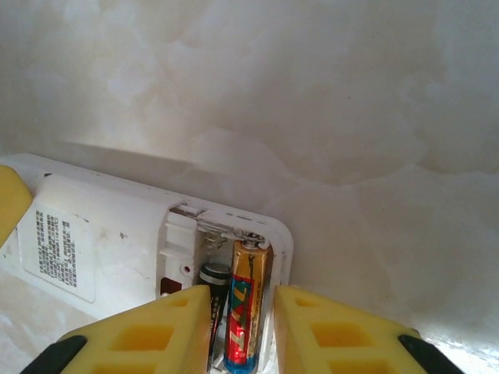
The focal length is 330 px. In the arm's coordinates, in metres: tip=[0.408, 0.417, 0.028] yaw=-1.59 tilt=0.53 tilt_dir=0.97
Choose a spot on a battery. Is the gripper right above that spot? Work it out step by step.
Battery: pixel (249, 261)
Spot straight below the gripper: (242, 301)
Error right in the image ≈ 0.003 m
Error up in the image ≈ 0.013 m
Image right, in the arm's axes = (cos(yaw), sin(yaw)) = (cos(-1.59), sin(-1.59)) = (-0.019, -1.000)
Image up, in the arm's axes = (-sin(yaw), cos(yaw)) = (1.000, -0.019)
Move = error right * image right + error up * image up = 0.003 * (-0.019, -1.000) + 0.013 * (1.000, -0.019) = (0.013, -0.003) m
New position = tip + move = (0.408, 0.417) + (0.013, -0.003) = (0.421, 0.414) m
Length of the move = sqrt(0.013^2 + (-0.003)^2) = 0.013 m
Lined up (within 0.02 m)? 0.013 < 0.02, so yes
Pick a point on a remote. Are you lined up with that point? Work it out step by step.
Remote: pixel (107, 216)
Spot straight below the gripper: (242, 301)
Error right in the image ≈ -0.047 m
Error up in the image ≈ 0.020 m
Image right, in the arm's axes = (cos(yaw), sin(yaw)) = (cos(-1.59), sin(-1.59)) = (-0.019, -1.000)
Image up, in the arm's axes = (-sin(yaw), cos(yaw)) = (1.000, -0.019)
Move = error right * image right + error up * image up = -0.047 * (-0.019, -1.000) + 0.020 * (1.000, -0.019) = (0.021, 0.047) m
New position = tip + move = (0.408, 0.417) + (0.021, 0.047) = (0.429, 0.464) m
Length of the move = sqrt(0.021^2 + 0.047^2) = 0.051 m
Lined up (within 0.02 m)? 0.051 >= 0.02, so no
